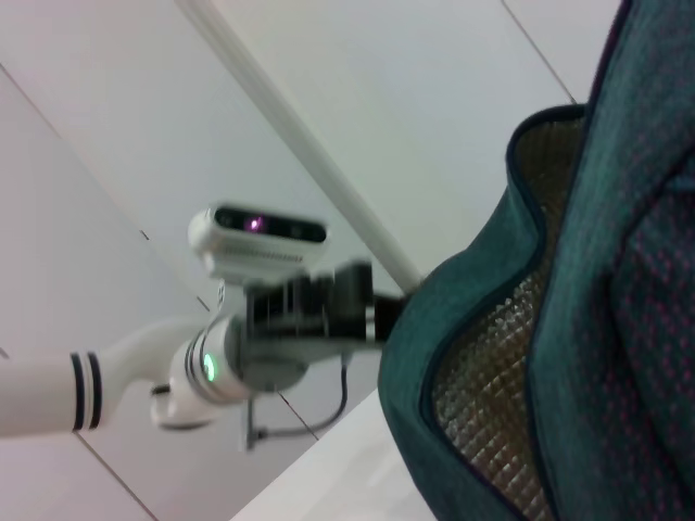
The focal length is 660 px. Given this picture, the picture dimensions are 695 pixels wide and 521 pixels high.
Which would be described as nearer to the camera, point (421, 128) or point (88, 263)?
point (421, 128)

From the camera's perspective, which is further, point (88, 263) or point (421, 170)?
point (88, 263)

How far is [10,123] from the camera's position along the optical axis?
1278 mm

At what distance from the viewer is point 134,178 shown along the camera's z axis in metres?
1.294

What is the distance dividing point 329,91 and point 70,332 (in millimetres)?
723

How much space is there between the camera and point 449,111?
0.811 m

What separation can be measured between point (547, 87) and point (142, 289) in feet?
3.074

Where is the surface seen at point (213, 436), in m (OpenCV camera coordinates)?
(-0.296, 0.365, 1.385)

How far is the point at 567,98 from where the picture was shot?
64.0 cm

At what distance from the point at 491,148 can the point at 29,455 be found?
1076 mm

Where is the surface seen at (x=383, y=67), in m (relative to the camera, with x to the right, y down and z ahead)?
(0.038, -0.256, 0.863)

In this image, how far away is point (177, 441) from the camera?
53.90 inches

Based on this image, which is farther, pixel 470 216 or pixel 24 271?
pixel 24 271

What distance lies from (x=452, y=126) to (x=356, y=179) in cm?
38.8

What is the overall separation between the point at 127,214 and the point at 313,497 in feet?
2.667

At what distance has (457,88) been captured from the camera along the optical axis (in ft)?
2.508

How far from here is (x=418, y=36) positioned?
2.488 ft

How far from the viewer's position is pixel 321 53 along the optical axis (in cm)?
97.4

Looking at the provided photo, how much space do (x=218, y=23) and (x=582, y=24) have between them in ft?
2.680

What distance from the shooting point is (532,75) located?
0.657 meters

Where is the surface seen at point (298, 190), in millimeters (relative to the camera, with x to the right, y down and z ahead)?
(-111, -142, 1288)
